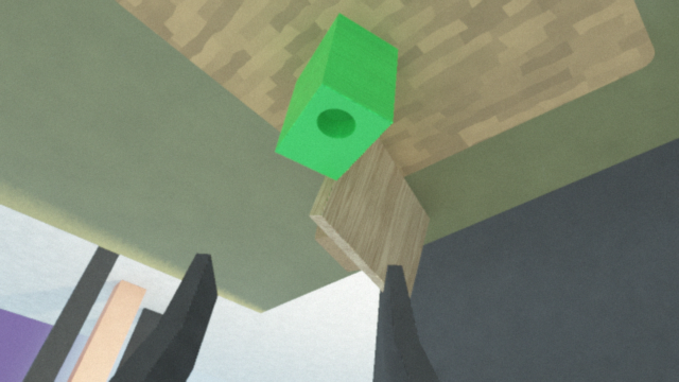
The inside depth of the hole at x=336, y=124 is 16 millimetres.
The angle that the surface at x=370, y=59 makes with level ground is 90 degrees.
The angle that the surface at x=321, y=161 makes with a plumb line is 90 degrees.
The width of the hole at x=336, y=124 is 24 millimetres.
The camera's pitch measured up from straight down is 52 degrees.
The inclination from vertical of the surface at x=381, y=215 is 13 degrees.
